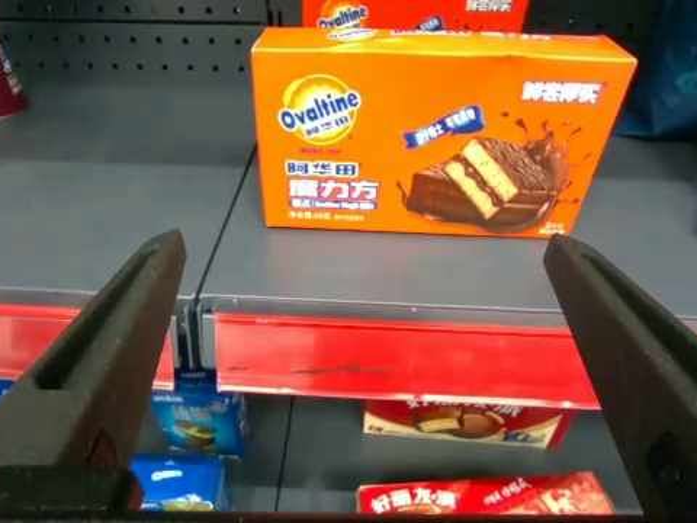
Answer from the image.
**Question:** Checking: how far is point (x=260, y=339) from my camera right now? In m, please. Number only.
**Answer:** 0.244

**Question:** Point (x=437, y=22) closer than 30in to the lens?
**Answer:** yes

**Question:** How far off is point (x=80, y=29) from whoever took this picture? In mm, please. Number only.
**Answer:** 452

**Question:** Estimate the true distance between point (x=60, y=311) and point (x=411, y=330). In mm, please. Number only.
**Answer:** 182

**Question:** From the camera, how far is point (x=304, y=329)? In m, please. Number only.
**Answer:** 0.242

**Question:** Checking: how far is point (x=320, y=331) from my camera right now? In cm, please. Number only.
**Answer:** 24.2

